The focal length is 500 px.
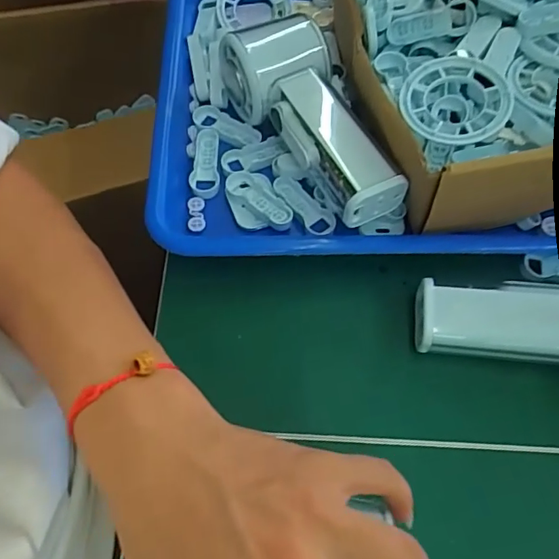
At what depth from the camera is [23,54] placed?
72.1 cm

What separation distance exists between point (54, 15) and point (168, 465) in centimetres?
70.9

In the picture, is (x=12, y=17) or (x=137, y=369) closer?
(x=137, y=369)

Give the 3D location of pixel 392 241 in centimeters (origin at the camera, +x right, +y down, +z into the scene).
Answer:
(6.4, -2.2, 28.6)

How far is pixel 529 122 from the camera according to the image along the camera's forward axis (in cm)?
26.4

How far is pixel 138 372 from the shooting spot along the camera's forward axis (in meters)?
0.204

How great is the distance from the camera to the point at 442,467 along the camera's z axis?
39.9cm

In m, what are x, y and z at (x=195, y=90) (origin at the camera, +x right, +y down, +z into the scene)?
(-0.059, -0.131, 0.347)

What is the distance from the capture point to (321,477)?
194mm

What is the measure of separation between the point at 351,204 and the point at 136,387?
0.147 metres

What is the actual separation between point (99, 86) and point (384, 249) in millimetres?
693

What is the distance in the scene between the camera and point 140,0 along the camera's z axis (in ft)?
2.385

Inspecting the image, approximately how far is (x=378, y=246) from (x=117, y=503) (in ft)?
0.600

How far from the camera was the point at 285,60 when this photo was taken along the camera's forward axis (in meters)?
0.318

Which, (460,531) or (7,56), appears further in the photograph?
(7,56)

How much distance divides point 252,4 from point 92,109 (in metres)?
0.543

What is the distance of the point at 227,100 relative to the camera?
35.0 cm

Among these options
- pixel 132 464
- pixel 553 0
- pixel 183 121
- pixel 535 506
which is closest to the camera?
pixel 132 464

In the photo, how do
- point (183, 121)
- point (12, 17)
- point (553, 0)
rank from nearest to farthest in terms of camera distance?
point (553, 0) → point (183, 121) → point (12, 17)

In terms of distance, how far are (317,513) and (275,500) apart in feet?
0.055

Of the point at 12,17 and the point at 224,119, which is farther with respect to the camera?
the point at 12,17

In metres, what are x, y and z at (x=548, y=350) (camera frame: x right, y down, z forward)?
(0.141, 0.037, 0.263)

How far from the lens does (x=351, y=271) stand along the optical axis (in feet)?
1.014
